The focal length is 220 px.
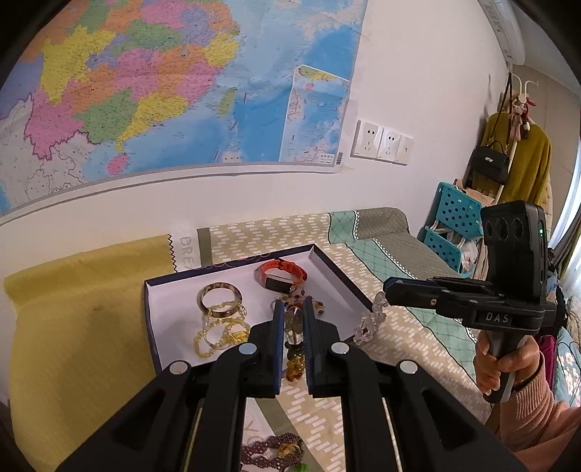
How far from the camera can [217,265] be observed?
1.062ft

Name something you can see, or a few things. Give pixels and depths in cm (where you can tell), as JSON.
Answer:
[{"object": "coat rack", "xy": [515, 145]}, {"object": "amber bead bracelet", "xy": [295, 358]}, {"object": "gold chain", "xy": [218, 336]}, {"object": "dark-rimmed white tray", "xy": [174, 312], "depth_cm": 26.8}, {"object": "purple bead bracelet", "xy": [272, 450]}]

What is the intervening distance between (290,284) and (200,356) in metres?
0.16

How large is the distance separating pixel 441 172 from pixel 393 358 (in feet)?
2.66

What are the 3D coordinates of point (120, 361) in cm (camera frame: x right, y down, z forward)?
(-21.2, 13.7, 19.0)

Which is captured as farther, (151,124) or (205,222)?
(205,222)

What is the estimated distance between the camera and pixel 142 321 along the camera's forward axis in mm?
248

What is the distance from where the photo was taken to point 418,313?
1.134 feet

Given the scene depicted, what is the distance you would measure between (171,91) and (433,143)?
76.7 centimetres

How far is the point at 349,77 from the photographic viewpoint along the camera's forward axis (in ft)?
1.10

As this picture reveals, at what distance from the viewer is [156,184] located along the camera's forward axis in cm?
29.3

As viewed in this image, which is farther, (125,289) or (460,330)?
(460,330)

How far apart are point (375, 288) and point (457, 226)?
2.208 feet

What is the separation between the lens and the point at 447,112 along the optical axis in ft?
1.77

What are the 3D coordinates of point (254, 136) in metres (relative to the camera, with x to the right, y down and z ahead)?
(-0.061, -0.190, 0.332)

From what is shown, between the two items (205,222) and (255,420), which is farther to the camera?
(205,222)

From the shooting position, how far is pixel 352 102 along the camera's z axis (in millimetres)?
374

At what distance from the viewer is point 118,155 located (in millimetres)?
231
